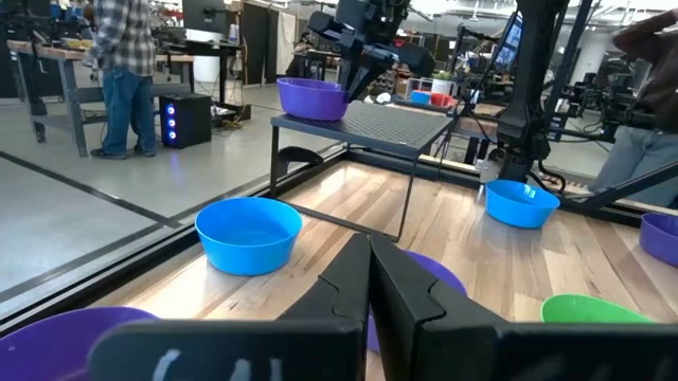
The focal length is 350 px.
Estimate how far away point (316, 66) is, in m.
3.86
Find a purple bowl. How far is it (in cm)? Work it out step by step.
Position in the image: (311, 98)
Endpoints: (280, 94), (348, 104)
Size in the image = √((348 − 280)² + (104 − 94)²) = 69 px
Physical size ≈ 9.8 cm
Depth = focal length × physical size / size in the image = 350 × 9.8 / 69 = 49.7 cm
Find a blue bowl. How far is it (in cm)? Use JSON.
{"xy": [248, 227], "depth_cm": 43.0}
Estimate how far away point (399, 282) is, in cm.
7.3
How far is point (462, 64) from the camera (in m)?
1.93
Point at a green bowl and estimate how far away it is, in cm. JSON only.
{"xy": [566, 308], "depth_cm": 31.6}
